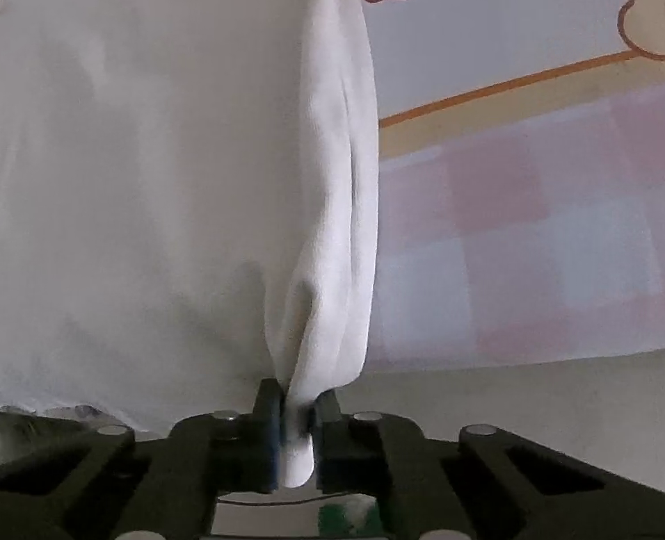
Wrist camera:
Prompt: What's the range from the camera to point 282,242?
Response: Roughly 14.3 cm.

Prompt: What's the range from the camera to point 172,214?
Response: Roughly 17.9 cm.

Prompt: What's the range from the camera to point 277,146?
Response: Roughly 15.7 cm.

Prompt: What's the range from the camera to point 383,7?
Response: Roughly 17.5 cm.

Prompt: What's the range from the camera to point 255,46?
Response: Roughly 18.5 cm.

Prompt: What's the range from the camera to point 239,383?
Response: Roughly 14.5 cm.

